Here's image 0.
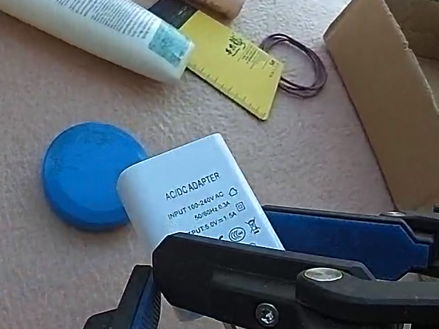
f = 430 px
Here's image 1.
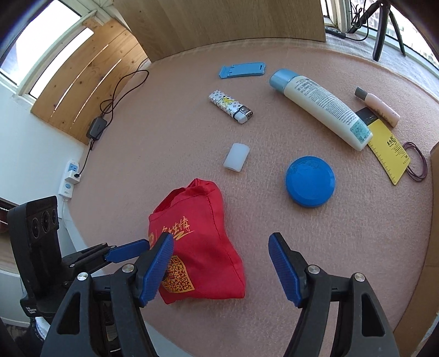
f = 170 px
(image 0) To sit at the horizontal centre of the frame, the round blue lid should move right.
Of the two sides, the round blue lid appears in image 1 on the right.
